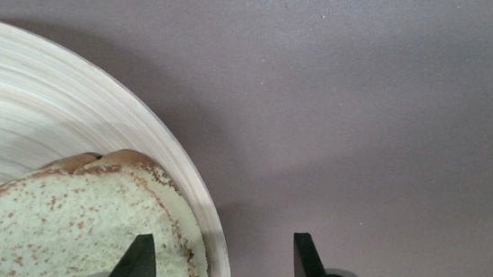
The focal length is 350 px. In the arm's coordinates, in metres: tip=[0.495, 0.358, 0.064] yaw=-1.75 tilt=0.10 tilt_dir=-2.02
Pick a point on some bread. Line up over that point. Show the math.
Bread: pixel (57, 237)
Where the gripper would land: (222, 228)
Gap right in the image ≈ -0.083 m
Gap up in the image ≈ 0.001 m
Image right, in the arm's axes = (cos(yaw), sin(yaw)) = (cos(-1.75), sin(-1.75)) = (-0.178, -0.984)
Image up, in the arm's axes = (-sin(yaw), cos(yaw)) = (0.984, -0.178)
Move = gap right × image right + gap up × image up = -0.083 × (-0.178, -0.984) + 0.001 × (0.984, -0.178) = (0.016, 0.081) m
Target = tip + move = (0.495, 0.358) + (0.016, 0.081) = (0.511, 0.439) m
Length of the move = √(0.016² + 0.081²) = 0.083 m
Lined up before moving (within 0.02 m)? 0.083 ≥ 0.02, so no
